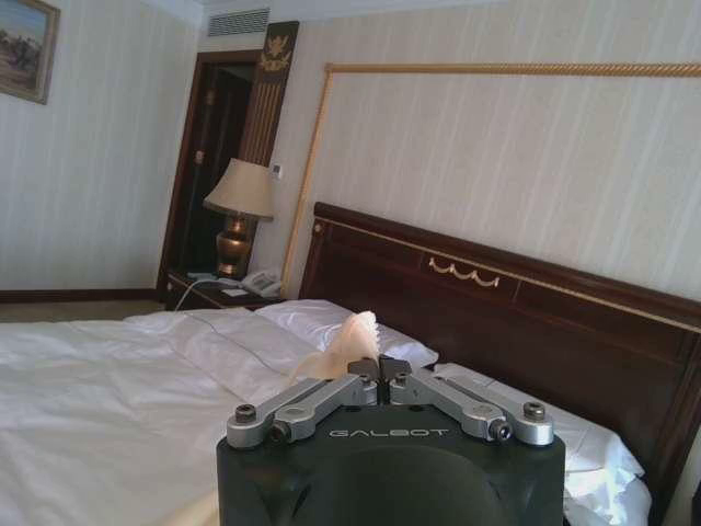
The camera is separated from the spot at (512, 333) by 182.1 cm.
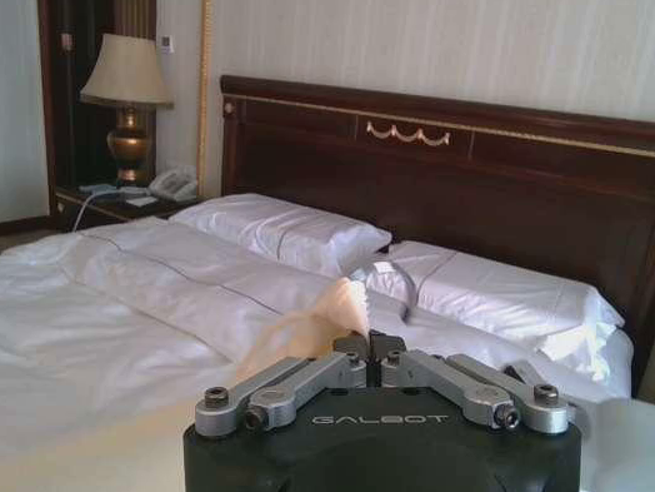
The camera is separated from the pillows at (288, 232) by 184.4 cm.
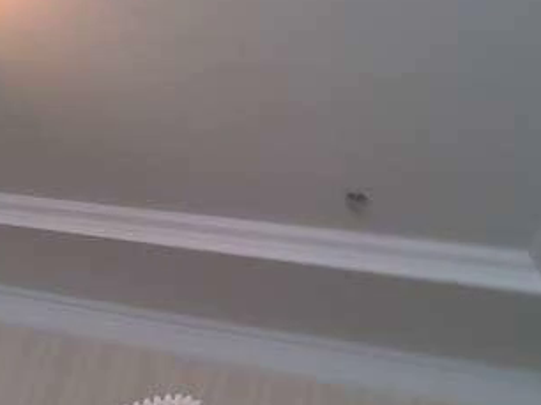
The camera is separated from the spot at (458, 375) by 367.2 cm.
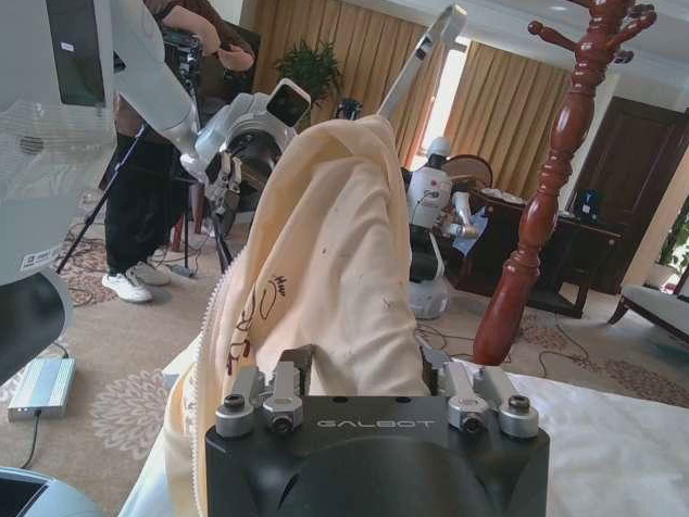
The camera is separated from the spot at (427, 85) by 475.3 cm.
